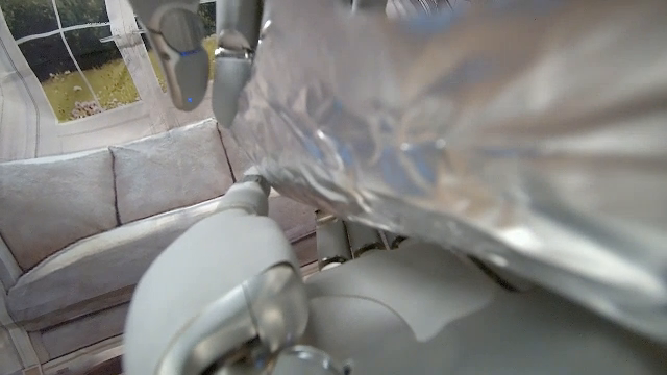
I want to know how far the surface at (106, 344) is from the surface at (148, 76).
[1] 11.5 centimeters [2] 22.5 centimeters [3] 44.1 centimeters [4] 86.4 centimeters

3

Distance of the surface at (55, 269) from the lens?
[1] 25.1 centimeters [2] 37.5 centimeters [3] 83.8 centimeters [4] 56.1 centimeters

2

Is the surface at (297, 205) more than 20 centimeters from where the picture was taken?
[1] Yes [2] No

1

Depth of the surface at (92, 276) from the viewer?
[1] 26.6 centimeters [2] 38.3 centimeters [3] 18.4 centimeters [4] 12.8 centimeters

2

